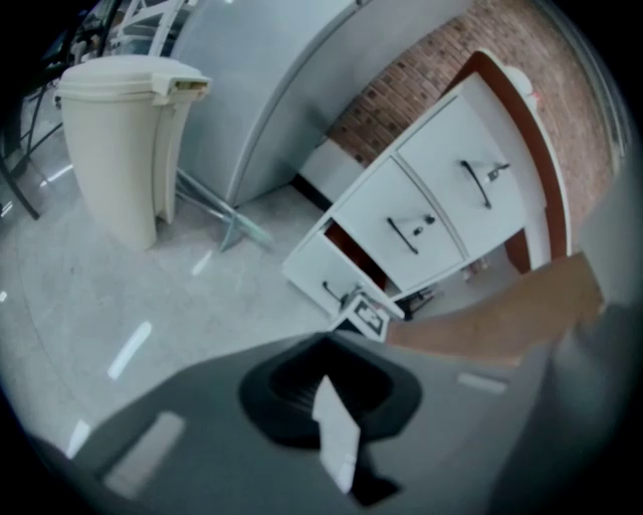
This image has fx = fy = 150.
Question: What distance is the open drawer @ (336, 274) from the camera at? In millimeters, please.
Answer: approximately 343 mm

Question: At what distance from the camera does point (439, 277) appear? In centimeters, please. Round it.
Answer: approximately 32 cm

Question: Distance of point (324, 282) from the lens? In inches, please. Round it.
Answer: approximately 15 in

